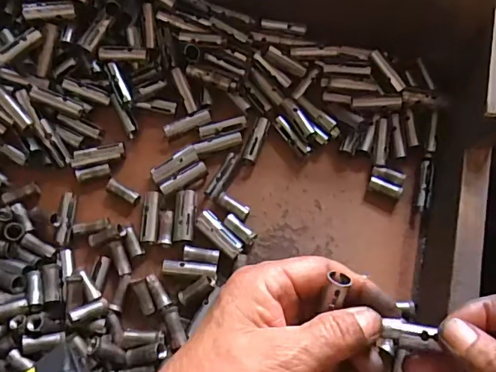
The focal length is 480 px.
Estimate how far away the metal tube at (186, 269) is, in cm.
32.3
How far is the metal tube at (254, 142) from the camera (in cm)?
36.0
